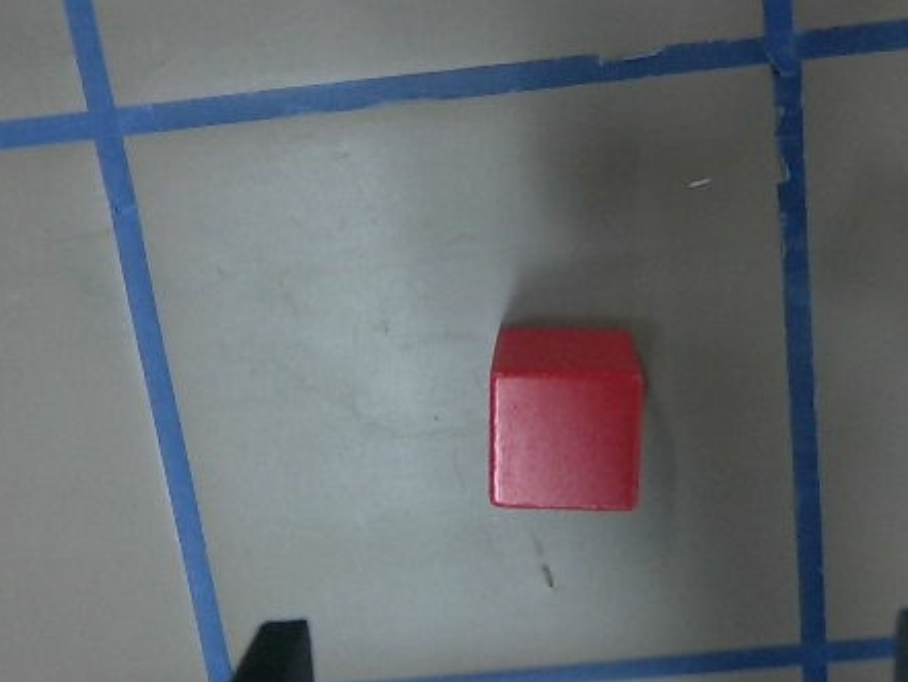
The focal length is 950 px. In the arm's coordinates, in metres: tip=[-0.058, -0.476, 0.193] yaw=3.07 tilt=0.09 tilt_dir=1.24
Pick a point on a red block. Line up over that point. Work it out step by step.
Red block: at (565, 384)
Going straight down, the gripper lands at: (574, 382)
Offset right in the picture ~ -0.003 m
Offset up in the picture ~ 0.000 m
Picture right, in the arm's axes = (cos(yaw), sin(yaw)) = (cos(3.07), sin(3.07)) = (-0.997, 0.072)
Picture up, in the arm's axes = (-sin(yaw), cos(yaw)) = (-0.072, -0.997)
Move = offset right * picture right + offset up * picture up = -0.003 * (-0.997, 0.072) + 0.000 * (-0.072, -0.997) = (0.003, 0.000) m
New position = tip + move = (-0.058, -0.476) + (0.003, 0.000) = (-0.055, -0.476) m
Distance to move = sqrt(0.003**2 + 0.000**2) = 0.003 m
Lined up to begin with (within 0.02 m)? 0.003 < 0.02, so yes
